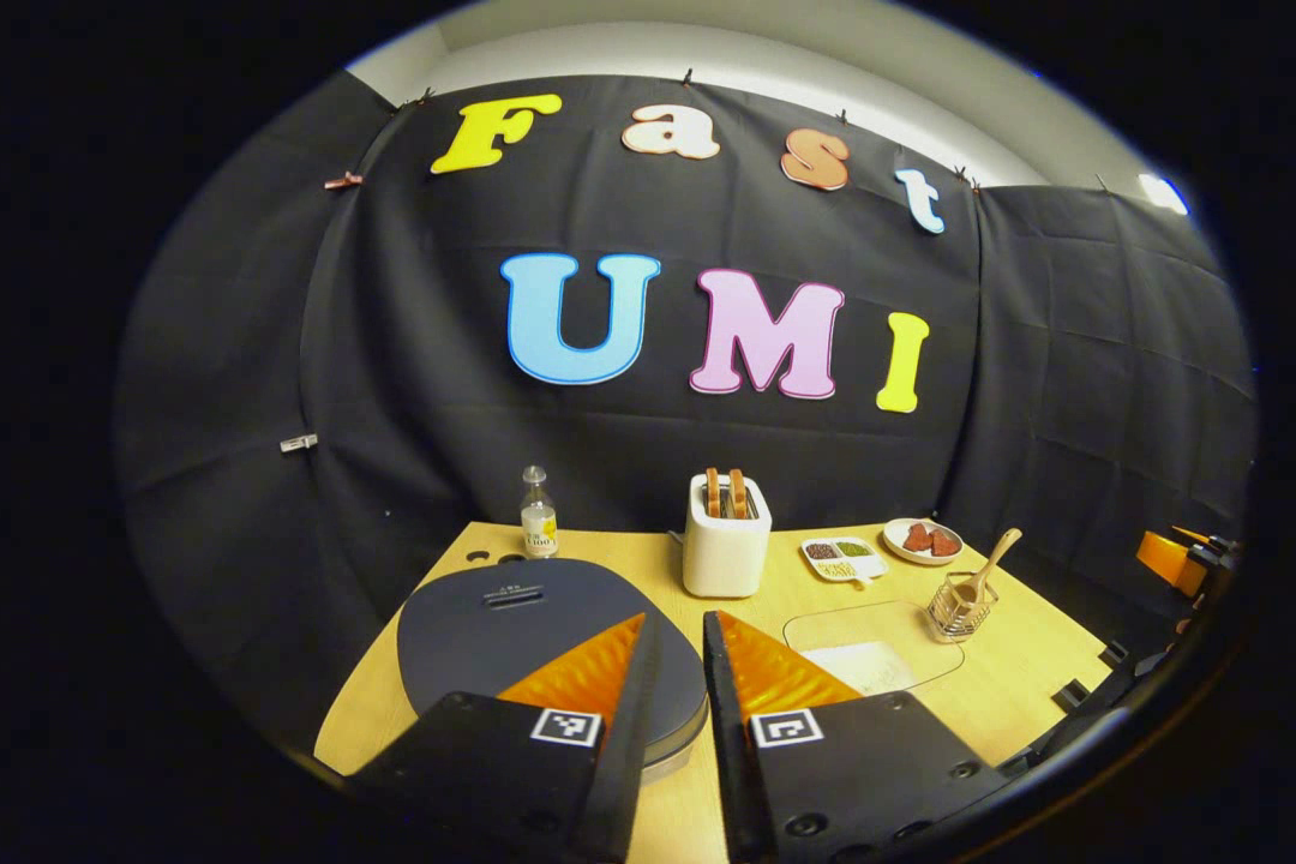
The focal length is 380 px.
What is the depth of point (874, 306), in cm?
84.2
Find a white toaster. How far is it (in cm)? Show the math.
Location: (723, 541)
Edge pixels: (686, 534), (767, 541)
Size in the image = √((767 − 686)² + (541 − 534)²) = 81 px
Actual size ≈ 12.7 cm
Distance = focal length × actual size ÷ size in the image = 380 × 12.7 ÷ 81 = 59.6 cm
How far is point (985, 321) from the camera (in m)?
0.909
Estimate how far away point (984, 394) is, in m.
0.953
